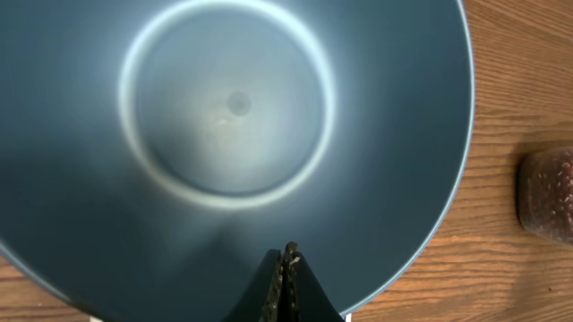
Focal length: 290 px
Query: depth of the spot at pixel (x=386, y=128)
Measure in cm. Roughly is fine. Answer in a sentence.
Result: In this image, the depth of the spot at pixel (x=386, y=128) is roughly 16 cm.
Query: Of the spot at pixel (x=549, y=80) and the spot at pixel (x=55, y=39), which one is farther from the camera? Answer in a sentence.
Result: Between the spot at pixel (x=55, y=39) and the spot at pixel (x=549, y=80), the object deeper in the scene is the spot at pixel (x=549, y=80).
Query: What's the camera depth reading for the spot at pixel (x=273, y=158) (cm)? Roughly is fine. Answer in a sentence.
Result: From the viewpoint of this photo, the spot at pixel (x=273, y=158) is 17 cm away.
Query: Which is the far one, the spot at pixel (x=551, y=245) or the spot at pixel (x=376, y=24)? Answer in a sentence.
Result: Depth comparison of the spot at pixel (x=551, y=245) and the spot at pixel (x=376, y=24): the farther is the spot at pixel (x=551, y=245).
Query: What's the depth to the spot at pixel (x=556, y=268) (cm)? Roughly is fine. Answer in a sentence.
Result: The camera sees the spot at pixel (x=556, y=268) at a depth of 30 cm.
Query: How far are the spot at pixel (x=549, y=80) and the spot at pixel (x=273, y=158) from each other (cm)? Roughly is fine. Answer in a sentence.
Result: The estimated distance from the spot at pixel (x=273, y=158) to the spot at pixel (x=549, y=80) is 32 cm.
